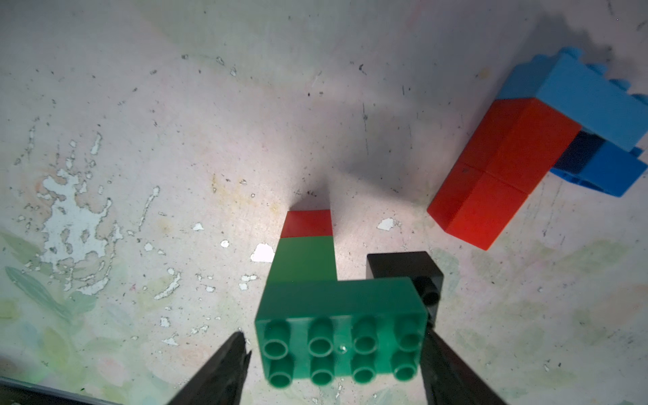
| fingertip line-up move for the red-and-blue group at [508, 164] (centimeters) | right: 10 / up: 5 |
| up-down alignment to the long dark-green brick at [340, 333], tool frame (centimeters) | up: 2 |
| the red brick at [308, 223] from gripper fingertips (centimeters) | 7 |
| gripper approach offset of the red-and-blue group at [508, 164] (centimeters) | 6 |
